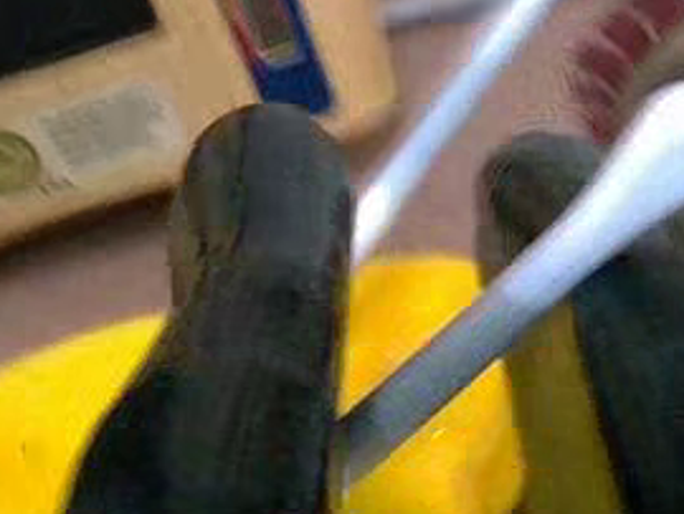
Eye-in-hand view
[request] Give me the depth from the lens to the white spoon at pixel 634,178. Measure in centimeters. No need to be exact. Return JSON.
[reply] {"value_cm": 7}
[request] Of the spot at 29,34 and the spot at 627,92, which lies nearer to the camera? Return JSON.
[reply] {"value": "spot at 29,34"}
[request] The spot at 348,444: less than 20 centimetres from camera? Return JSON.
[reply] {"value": true}
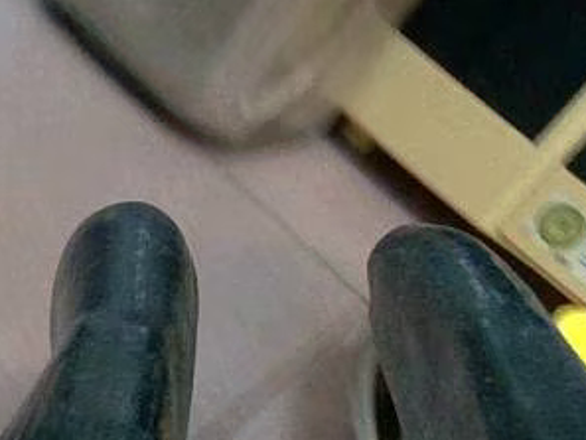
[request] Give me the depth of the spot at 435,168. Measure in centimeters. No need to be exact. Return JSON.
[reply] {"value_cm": 36}
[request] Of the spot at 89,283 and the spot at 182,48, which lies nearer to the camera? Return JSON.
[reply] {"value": "spot at 89,283"}
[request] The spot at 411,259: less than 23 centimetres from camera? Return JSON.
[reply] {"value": true}
